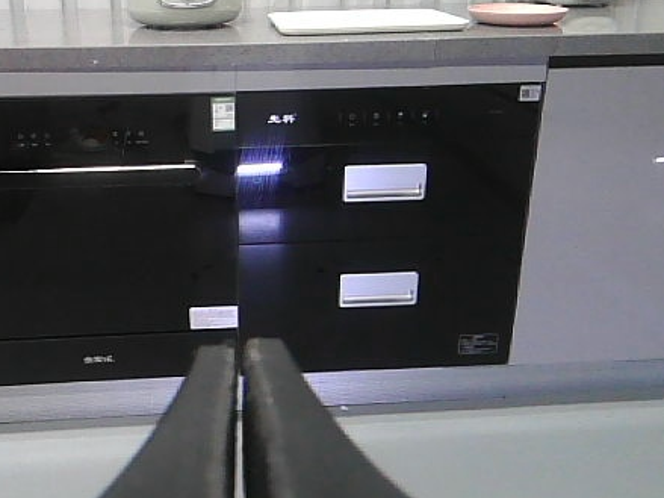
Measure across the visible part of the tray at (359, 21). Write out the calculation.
True span: about 38.5 cm
Edge pixels: (273, 24), (466, 19)
Span in the image = sqrt((466 - 273)^2 + (24 - 19)^2) = 193 px
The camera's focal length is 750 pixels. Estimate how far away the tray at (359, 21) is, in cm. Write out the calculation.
Distance from the camera = focal length * true span / span in the image = 750 * 38.5 / 193 = 149.6 cm
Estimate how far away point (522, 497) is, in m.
1.406
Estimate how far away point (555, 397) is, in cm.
167.8
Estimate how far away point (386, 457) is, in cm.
151.0
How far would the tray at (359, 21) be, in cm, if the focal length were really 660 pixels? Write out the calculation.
Distance from the camera = focal length * true span / span in the image = 660 * 38.5 / 193 = 131.7 cm
